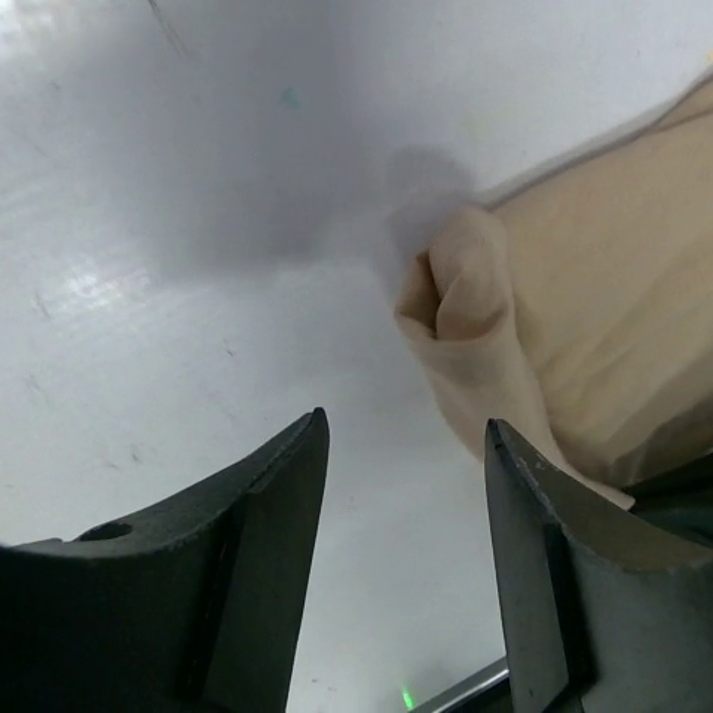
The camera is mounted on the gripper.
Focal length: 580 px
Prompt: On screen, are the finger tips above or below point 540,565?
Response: above

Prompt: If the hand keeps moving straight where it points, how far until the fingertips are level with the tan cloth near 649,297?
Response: 9.9 centimeters

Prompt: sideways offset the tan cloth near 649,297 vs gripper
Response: right 10.0 centimeters

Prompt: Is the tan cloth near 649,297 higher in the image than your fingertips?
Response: yes

